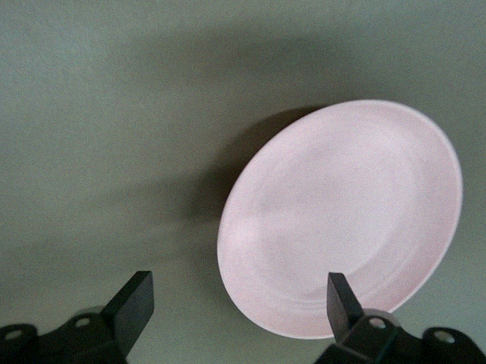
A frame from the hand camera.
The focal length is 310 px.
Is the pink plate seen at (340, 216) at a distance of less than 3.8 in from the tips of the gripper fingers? No.
